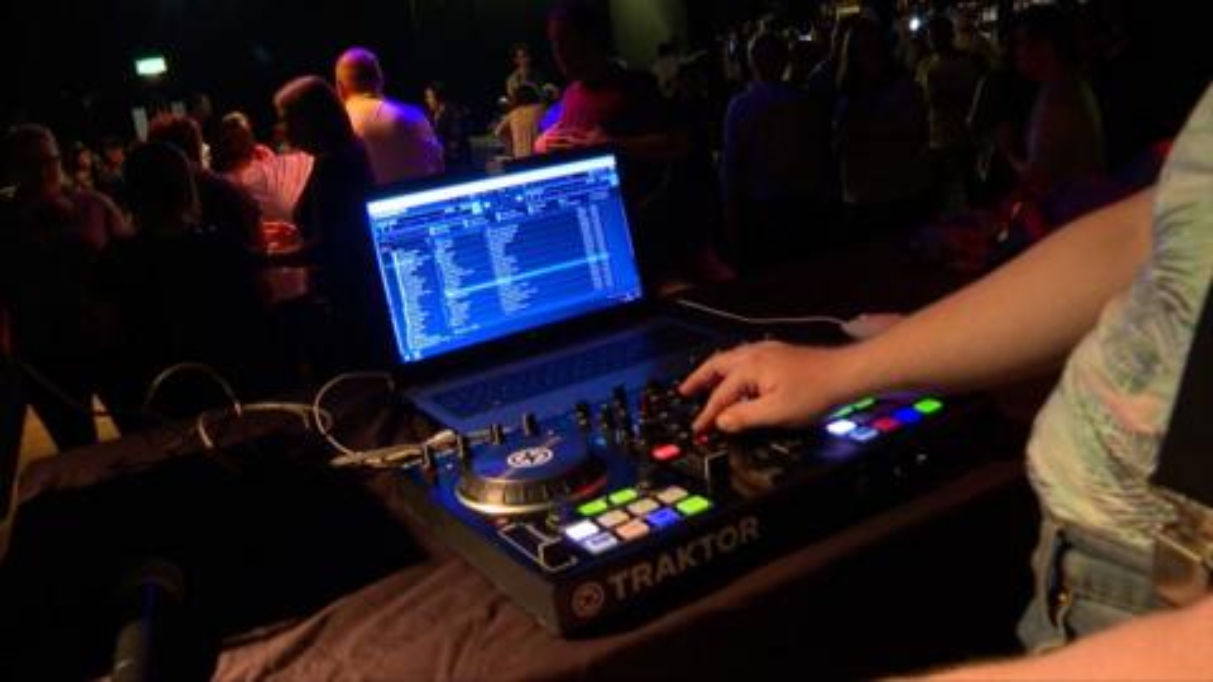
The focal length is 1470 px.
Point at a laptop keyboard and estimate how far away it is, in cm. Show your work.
Position in the image: (569, 370)
Opposite edges: (438, 402), (711, 337)
Apparent size = √((711 - 438)² + (402 - 337)²) = 281 px
Actual size ≈ 35.1 cm
Depth = focal length × actual size / apparent size = 1470 × 35.1 / 281 = 183.6 cm
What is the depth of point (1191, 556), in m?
1.230
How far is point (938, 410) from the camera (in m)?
1.567
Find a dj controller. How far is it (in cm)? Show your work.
Position in the image: (670, 493)
Opposite edges: (433, 529), (974, 453)
Apparent size = √((974 - 433)² + (529 - 453)²) = 546 px
Actual size ≈ 54.7 cm
Depth = focal length × actual size / apparent size = 1470 × 54.7 / 546 = 147.3 cm
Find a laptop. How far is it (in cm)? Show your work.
Position in the image: (521, 291)
Opposite edges: (375, 248), (711, 347)
Apparent size = √((711 - 375)² + (347 - 248)²) = 350 px
Actual size ≈ 44.7 cm
Depth = focal length × actual size / apparent size = 1470 × 44.7 / 350 = 187.7 cm
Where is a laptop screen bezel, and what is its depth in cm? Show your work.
Position in the image: (516, 337)
Opposite edges: (385, 304), (635, 251)
Apparent size = √((635 - 385)² + (304 - 251)²) = 256 px
Actual size ≈ 33.3 cm
Depth = focal length × actual size / apparent size = 1470 × 33.3 / 256 = 191.2 cm
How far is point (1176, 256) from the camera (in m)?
1.233
